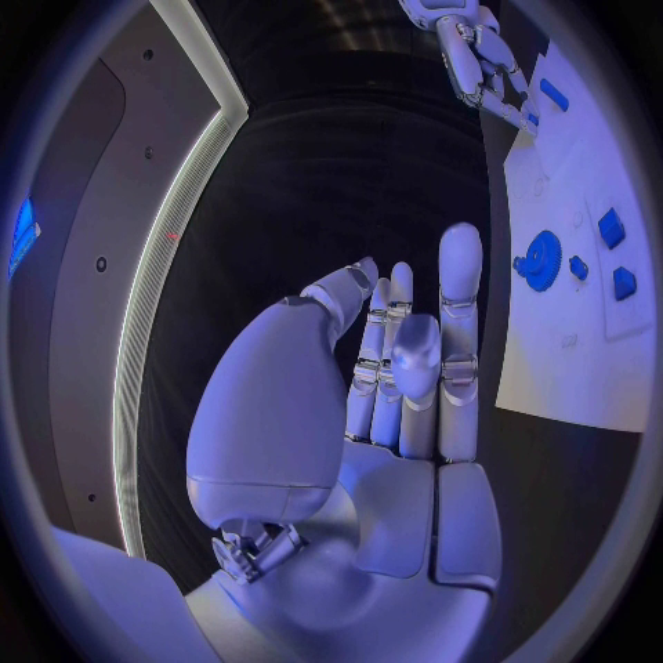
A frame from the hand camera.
Q1. How far does the camera sit from the surface at (350,207)?
1: 0.616 meters
2: 0.409 meters
A1. 1

Q2. the depth at the surface at (380,181)?
1: 0.597 meters
2: 0.869 meters
A2. 1

Q3. Please report the distance between the lens and the surface at (281,256).
1: 0.675 meters
2: 0.958 meters
A3. 1

Q4. Is the surface at (495,369) nearer to the camera than the surface at (290,144), or the other way round?
1: the surface at (290,144)
2: the surface at (495,369)
A4. 2

Q5. Is the gap between the camera and the surface at (276,206) smaller than 0.3 meters?
1: Yes
2: No
A5. 2

Q6. Estimate the distance between the camera and the surface at (355,136).
1: 0.676 meters
2: 0.196 meters
3: 0.364 meters
4: 1.255 meters
A6. 1

